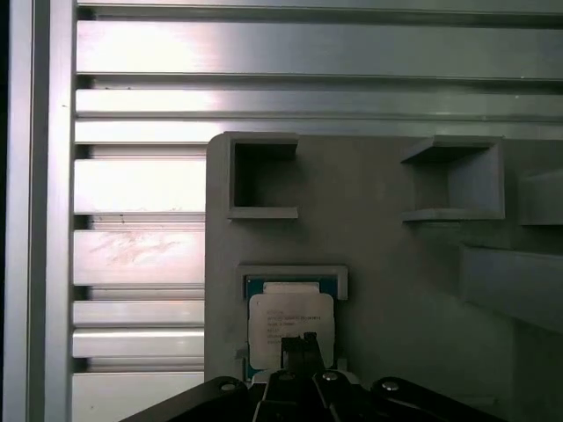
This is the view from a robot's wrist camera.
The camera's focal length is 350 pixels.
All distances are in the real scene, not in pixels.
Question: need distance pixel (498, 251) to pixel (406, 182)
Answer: About 2.2 inches.

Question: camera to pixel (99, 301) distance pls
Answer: About 7.7 inches.

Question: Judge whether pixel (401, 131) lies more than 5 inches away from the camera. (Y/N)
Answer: Y.

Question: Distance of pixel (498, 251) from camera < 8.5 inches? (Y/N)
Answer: Y.

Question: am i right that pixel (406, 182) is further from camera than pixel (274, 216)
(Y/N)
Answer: Y.

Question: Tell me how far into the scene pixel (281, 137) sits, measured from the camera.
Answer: About 6.2 inches.

